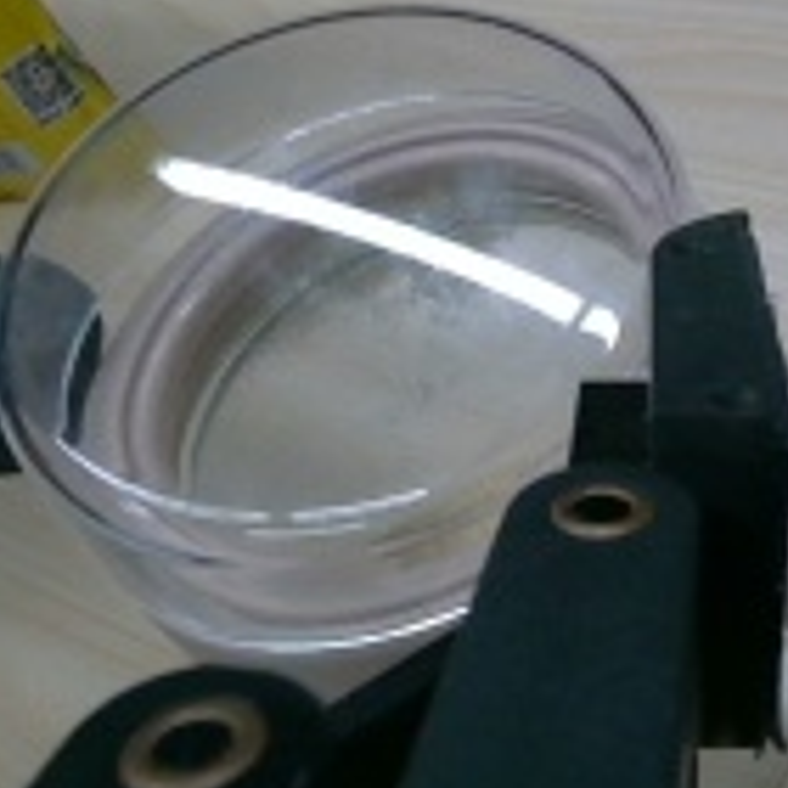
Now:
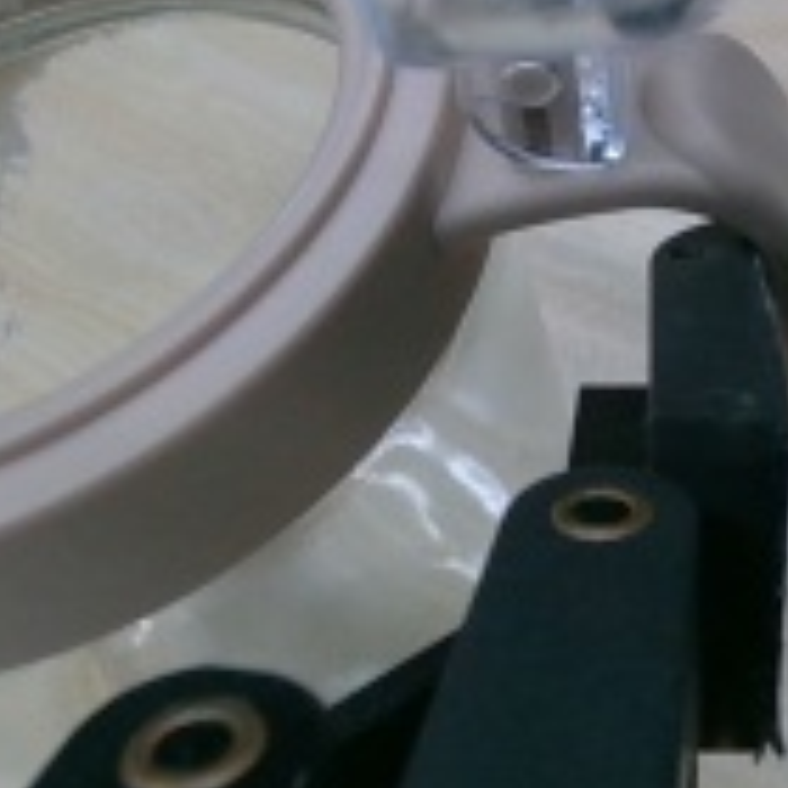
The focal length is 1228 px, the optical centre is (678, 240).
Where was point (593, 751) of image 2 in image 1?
on the gripper
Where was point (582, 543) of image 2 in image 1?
on the gripper
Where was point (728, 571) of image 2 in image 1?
on the gripper
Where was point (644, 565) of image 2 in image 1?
on the gripper
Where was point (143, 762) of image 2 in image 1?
on the gripper
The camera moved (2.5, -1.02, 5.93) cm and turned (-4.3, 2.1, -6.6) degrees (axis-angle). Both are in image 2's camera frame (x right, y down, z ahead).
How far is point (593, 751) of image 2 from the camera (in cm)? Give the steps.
Match in image 1: it moves with the camera, so can't triangulate
Depth: about 5.3 cm
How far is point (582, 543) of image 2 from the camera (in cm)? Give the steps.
Match in image 1: it moves with the camera, so can't triangulate
Depth: about 6.8 cm
